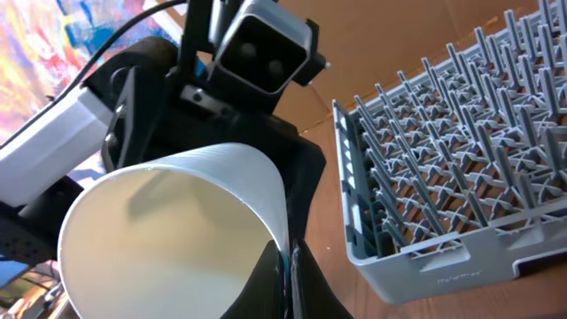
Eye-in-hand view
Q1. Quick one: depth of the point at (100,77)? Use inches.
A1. 9.2 inches

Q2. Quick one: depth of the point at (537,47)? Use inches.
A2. 20.4 inches

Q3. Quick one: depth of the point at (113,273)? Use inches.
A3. 4.2 inches

